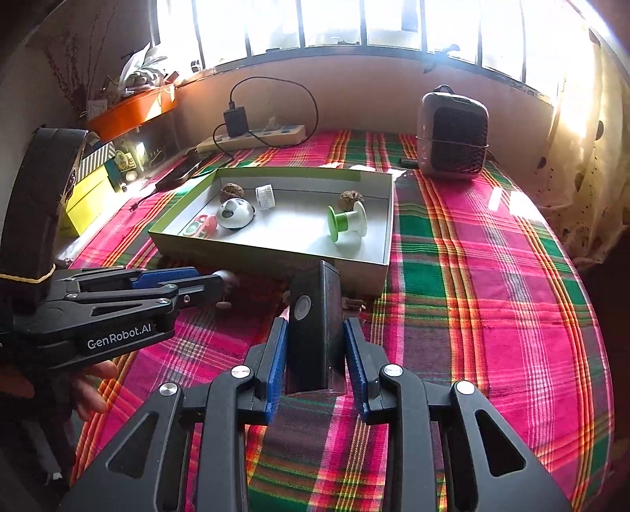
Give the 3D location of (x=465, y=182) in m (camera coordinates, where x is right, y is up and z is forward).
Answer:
(0.240, 0.129, 0.314)

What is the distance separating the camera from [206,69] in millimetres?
447

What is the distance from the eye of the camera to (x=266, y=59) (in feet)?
1.368

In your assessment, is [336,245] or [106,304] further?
[336,245]

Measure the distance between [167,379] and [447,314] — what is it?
8.66 inches

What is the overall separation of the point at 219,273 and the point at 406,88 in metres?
0.543

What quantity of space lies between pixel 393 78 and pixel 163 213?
537 millimetres

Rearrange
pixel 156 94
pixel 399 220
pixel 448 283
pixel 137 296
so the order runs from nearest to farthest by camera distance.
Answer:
1. pixel 137 296
2. pixel 448 283
3. pixel 399 220
4. pixel 156 94

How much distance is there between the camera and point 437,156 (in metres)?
0.287

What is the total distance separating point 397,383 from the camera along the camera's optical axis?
0.231ft

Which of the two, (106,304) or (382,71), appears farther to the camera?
(382,71)

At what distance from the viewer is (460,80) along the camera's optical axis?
351mm

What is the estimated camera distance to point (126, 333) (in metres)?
0.078

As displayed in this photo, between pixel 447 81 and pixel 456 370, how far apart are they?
576mm

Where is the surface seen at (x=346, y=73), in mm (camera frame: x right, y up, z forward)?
(74, 431, 418)

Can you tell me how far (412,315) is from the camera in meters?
0.169

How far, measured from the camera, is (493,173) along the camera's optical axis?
348 mm

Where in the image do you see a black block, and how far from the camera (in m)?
[315, 327], 0.103 m
